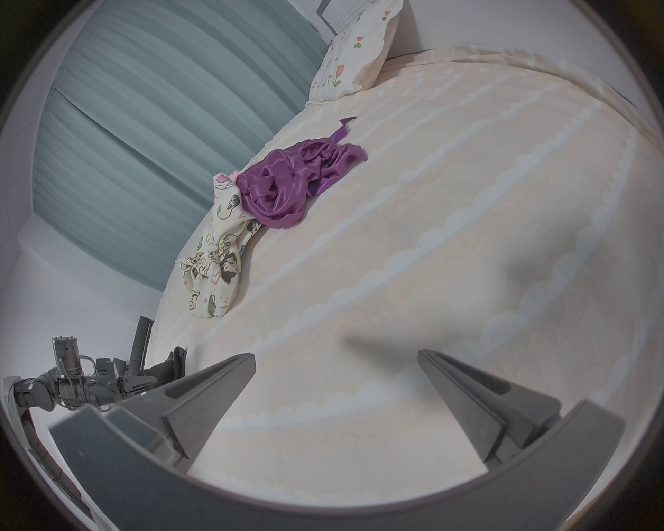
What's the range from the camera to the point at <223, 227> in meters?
0.262 meters.

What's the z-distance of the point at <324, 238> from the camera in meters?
0.198 meters.

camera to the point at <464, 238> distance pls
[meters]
0.109 meters.

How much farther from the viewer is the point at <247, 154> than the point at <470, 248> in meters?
1.097 meters.

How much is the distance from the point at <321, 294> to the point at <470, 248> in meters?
0.126 meters.

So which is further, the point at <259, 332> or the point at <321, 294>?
The point at <259, 332>.

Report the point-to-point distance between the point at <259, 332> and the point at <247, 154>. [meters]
1.508 meters.

